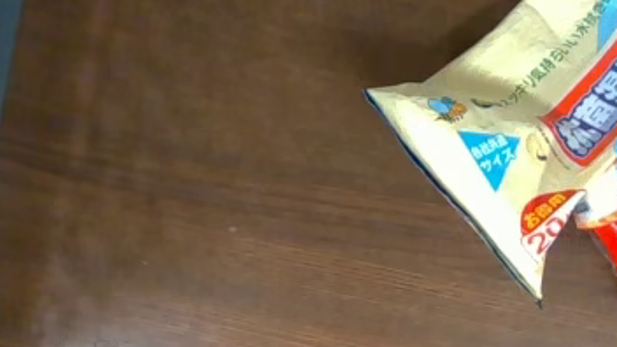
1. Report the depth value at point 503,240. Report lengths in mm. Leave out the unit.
259
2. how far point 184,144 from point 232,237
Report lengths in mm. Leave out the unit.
61
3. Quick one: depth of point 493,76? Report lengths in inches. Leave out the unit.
11.8
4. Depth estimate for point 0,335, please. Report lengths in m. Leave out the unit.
0.366
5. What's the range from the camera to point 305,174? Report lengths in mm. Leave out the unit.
338
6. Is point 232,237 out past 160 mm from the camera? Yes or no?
Yes.
